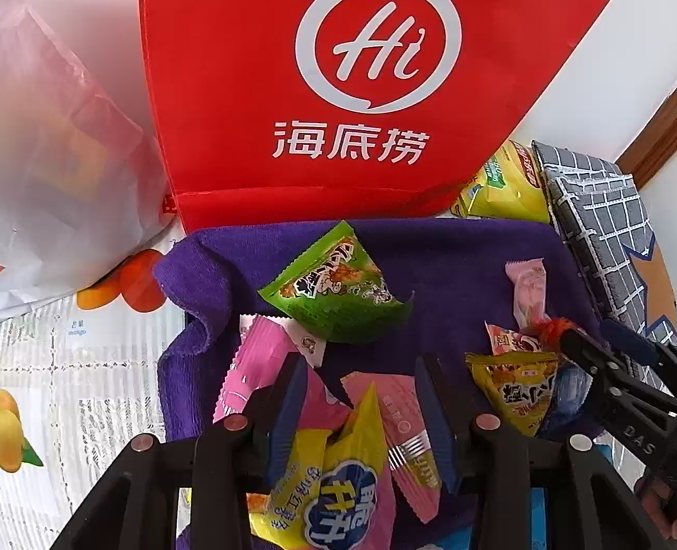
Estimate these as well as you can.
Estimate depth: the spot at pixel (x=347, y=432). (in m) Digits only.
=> 0.104
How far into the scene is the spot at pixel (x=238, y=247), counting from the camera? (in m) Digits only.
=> 0.199
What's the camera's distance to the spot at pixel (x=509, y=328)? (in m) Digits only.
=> 0.241
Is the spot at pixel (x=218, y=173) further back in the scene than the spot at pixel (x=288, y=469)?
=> Yes
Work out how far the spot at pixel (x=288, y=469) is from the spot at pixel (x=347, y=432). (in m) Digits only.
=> 0.026
